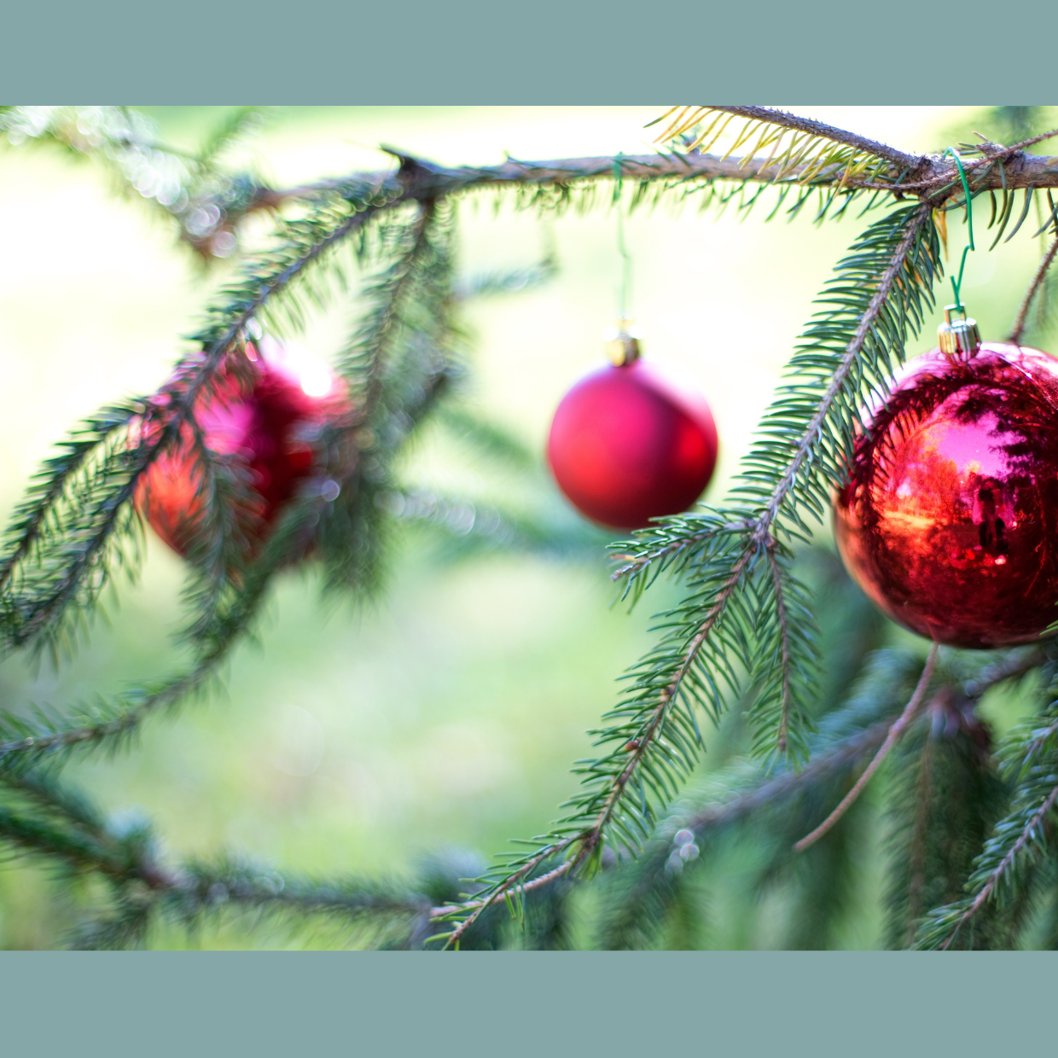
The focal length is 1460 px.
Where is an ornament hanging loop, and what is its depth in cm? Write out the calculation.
Location: (626, 326)
Opposite edges: (619, 154), (624, 366)
Apparent size = √((624 − 619)² + (366 − 154)²) = 212 px
Real size ≈ 6.3 cm
Distance = focal length × real size / apparent size = 1460 × 6.3 / 212 = 43.4 cm
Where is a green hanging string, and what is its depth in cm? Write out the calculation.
Location: (620, 239)
Opposite edges: (617, 154), (623, 324)
Apparent size = √((623 − 617)² + (324 − 154)²) = 170 px
Real size ≈ 5.2 cm
Distance = focal length × real size / apparent size = 1460 × 5.2 / 170 = 44.7 cm
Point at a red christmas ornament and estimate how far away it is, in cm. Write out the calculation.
Location: (977, 490)
Opposite edges: (923, 633), (1033, 350)
Apparent size = √((1033 − 923)² + (633 − 350)²) = 304 px
Real size ≈ 6.7 cm
Distance = focal length × real size / apparent size = 1460 × 6.7 / 304 = 32.2 cm
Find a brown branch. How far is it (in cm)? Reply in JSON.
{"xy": [776, 172], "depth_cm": 34.2}
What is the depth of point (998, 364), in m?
0.33
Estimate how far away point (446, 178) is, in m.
0.38
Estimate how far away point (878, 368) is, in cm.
32.5
